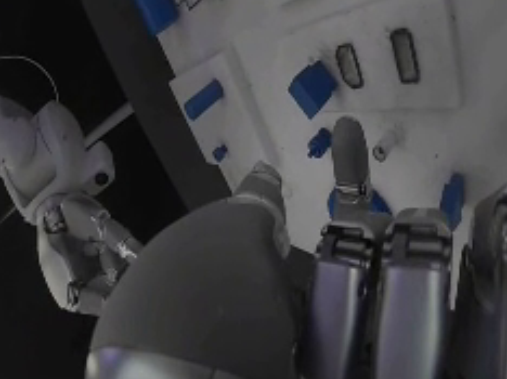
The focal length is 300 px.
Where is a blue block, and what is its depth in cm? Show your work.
Pixel: (313, 85)
Edge pixels: (297, 103), (327, 72)
Size in pixels = sqrt((327 - 297)^2 + (103 - 72)^2) = 43 px
Actual size ≈ 2.6 cm
Distance = focal length * actual size / size in pixels = 300 * 2.6 / 43 = 18.1 cm
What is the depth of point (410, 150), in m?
0.178
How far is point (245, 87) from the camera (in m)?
0.260
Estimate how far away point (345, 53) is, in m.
0.163
